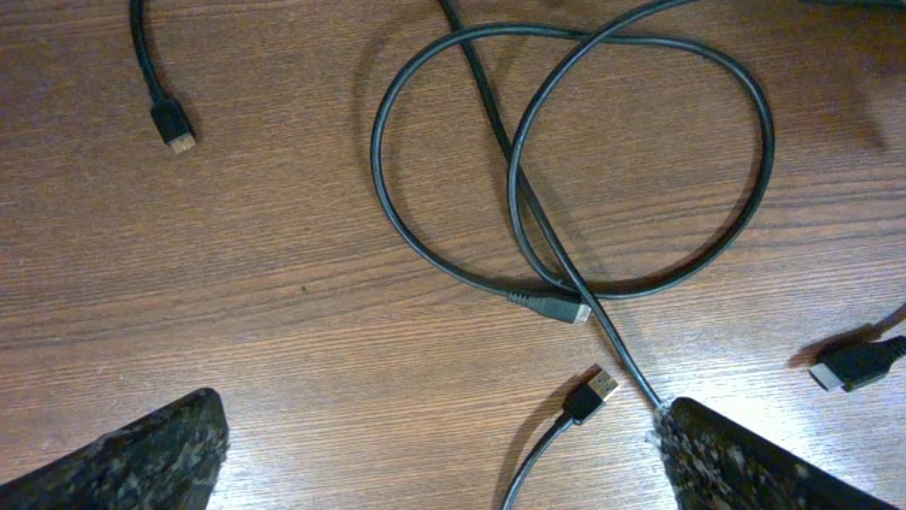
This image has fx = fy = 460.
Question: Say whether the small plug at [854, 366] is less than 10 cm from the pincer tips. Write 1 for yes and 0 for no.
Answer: 0

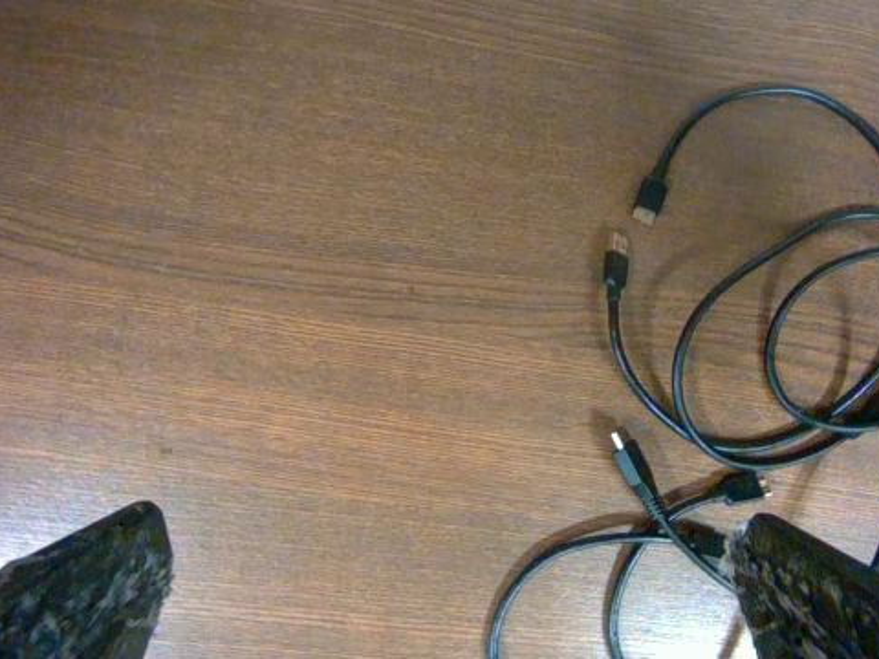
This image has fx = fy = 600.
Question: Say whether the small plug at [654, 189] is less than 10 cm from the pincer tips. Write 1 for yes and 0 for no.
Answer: 0

